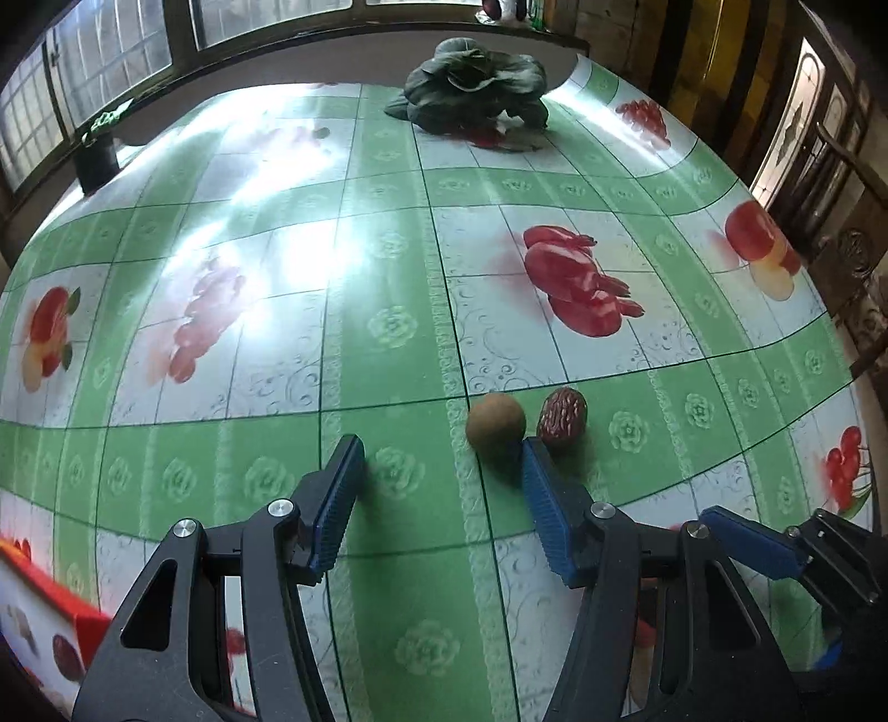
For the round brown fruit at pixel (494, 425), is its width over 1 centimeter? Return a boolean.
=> True
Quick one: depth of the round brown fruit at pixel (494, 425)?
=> Approx. 11.7 centimeters.
